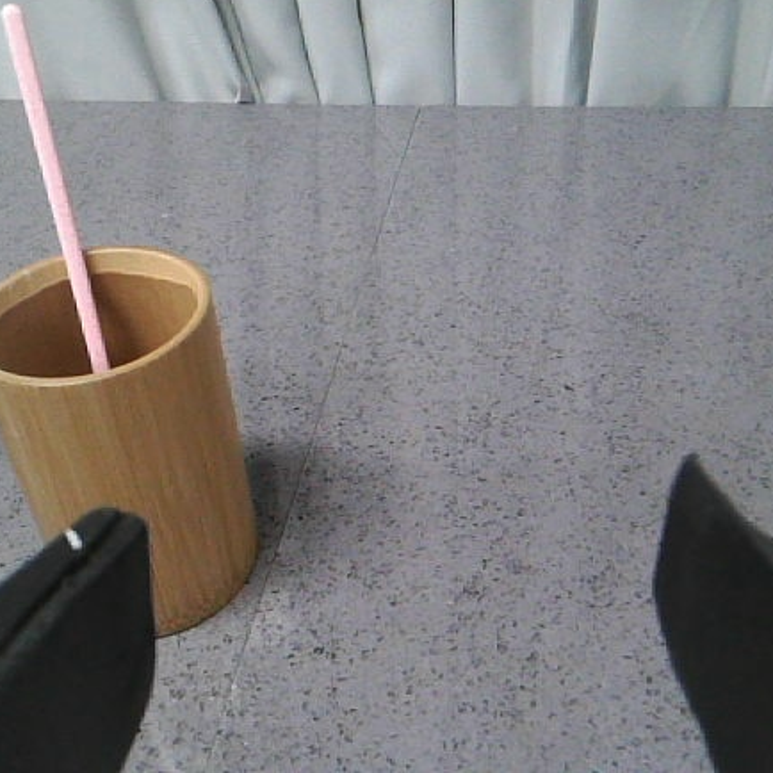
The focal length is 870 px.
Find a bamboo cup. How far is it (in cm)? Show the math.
Location: (139, 439)
Opposite edges: (15, 465), (235, 421)
Size in pixels = √((235 - 15)² + (465 - 421)²) = 224 px
Physical size ≈ 7.5 cm
Distance = focal length · physical size / size in pixels = 870 · 7.5 / 224 = 29.1 cm
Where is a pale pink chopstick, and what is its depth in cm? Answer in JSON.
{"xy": [13, 16], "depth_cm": 30.7}
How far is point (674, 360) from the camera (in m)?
0.460
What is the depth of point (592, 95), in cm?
72.7
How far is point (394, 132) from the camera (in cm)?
71.0
